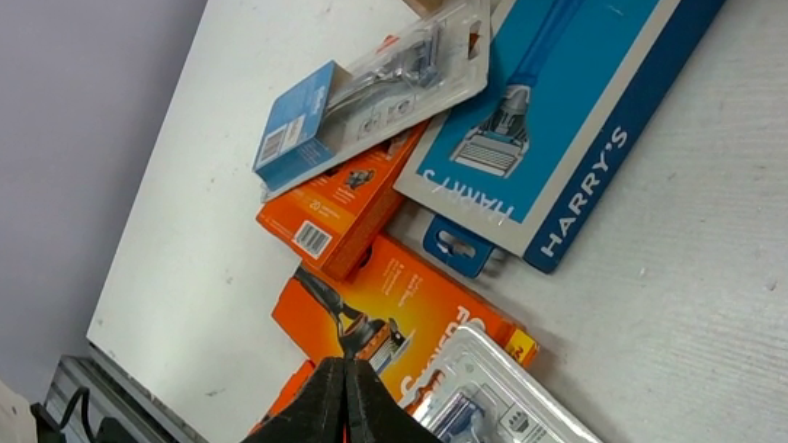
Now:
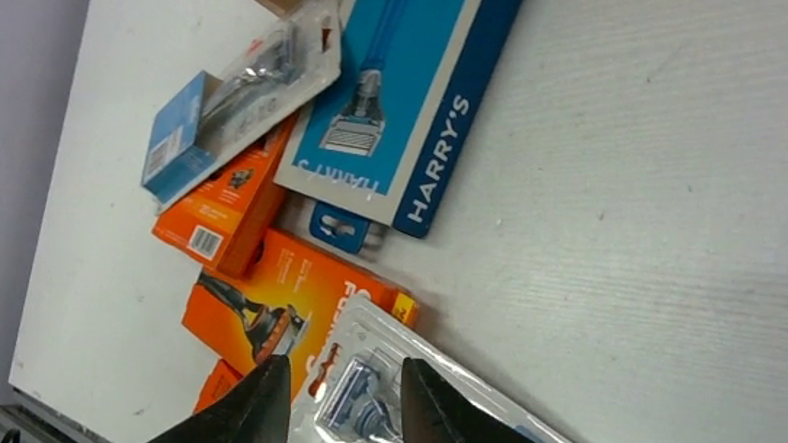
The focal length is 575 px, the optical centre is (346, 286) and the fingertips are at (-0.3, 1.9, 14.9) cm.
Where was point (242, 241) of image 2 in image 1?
[351, 244]
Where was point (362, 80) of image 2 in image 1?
[508, 95]
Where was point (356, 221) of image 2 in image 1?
[478, 244]
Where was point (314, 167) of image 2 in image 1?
[441, 180]
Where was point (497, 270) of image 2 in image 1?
[633, 324]
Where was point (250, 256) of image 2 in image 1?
[356, 260]
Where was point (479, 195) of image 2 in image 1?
[621, 237]
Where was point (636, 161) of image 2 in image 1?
out of view
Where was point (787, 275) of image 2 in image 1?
out of view
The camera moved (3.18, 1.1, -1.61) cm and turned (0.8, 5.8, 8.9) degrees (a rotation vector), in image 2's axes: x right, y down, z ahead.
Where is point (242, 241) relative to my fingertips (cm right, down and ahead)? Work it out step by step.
Match in image 1: (351, 244)
Lens distortion: small
Corrected for the turn = (351, 244) rotated by (-0.8, -5.8, -8.9) degrees = (287, 256)
Disparity in x = 287 - 242 = 45 px
Pixels from centre = 287 - 346 = -59 px
Depth = (focal length × move right - pixels from centre × move ahead) / disparity = (575 × 3.18 - (-59) × (-1.61)) / 45 = (1828.5 - 94.99) / 45 = 1733.51 / 45 = 38.5 cm
Right of the camera = (x - centre x) × depth / focal length = (242 - 346) × 38.5 / 575 = -7.0 cm
Down from the camera = (y - centre y) × depth / focal length = (241 - 286) × 38.5 / 575 = -3.0 cm
From the fingertips = (right, down, depth) - fingertips = (-7.0, -3.0, 38.5) - (-0.3, 1.9, 14.9) = (-6.7, -4.9, 23.6) cm
Would the fingertips close on that exact spot? no
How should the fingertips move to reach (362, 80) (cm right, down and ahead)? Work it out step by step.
Match in image 1: (508, 95)
Lens distortion: small
Corrected for the turn = (508, 95) rotated by (-0.8, -5.8, -8.9) degrees = (417, 90)
Disparity in x = 417 - 362 = 55 px
Pixels from centre = 417 - 346 = 71 px
Depth = (focal length × move right - pixels from centre × move ahead) / disparity = (575 × 3.18 - 71 × (-1.61)) / 55 = (1828.5 - (-114.31)) / 55 = 1942.81 / 55 = 35.3 cm
Right of the camera ≈ 1.0 cm
Down from the camera ≈ -12.8 cm
From the fingertips = (right, down, depth) - fingertips = (1.0, -12.8, 35.3) - (-0.3, 1.9, 14.9) = (1.3, -14.7, 20.4) cm
Would the fingertips close on that exact spot? no
